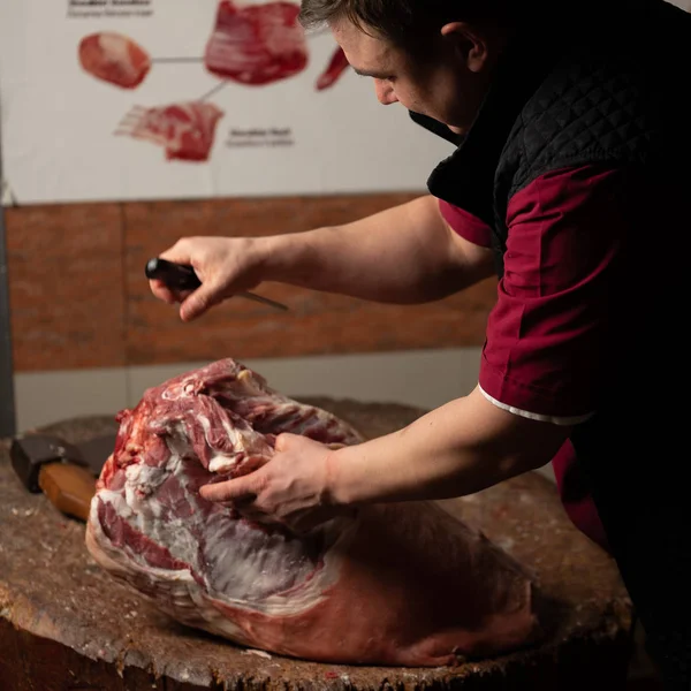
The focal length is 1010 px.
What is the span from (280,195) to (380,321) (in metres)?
0.69

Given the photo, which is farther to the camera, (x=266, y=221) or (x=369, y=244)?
(x=266, y=221)

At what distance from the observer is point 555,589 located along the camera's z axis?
5.46ft

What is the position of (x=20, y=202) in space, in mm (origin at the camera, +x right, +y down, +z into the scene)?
(-783, -345, 2420)

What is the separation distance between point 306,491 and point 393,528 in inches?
10.0

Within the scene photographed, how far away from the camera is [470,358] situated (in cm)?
316

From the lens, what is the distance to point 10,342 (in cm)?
256

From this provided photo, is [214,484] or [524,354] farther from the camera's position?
[214,484]

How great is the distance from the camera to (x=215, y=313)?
3.01 metres

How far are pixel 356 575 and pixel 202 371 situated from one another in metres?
0.38

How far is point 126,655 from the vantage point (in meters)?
1.40

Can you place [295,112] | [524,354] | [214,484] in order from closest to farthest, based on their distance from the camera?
[524,354] → [214,484] → [295,112]

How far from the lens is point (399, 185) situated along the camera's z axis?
257cm

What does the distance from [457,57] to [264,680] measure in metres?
0.85

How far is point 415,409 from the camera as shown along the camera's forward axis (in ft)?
7.77

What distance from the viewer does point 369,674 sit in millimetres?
1407

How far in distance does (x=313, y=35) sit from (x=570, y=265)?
1.57 m

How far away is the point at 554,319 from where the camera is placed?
1075mm

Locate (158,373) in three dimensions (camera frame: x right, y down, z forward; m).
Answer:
(-0.56, 0.08, 3.00)

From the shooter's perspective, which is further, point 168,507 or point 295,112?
point 295,112

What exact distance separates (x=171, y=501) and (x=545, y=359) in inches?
25.3

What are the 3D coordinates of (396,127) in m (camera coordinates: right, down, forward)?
(0.13, -0.55, 2.53)

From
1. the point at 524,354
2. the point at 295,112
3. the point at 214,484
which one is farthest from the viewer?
the point at 295,112
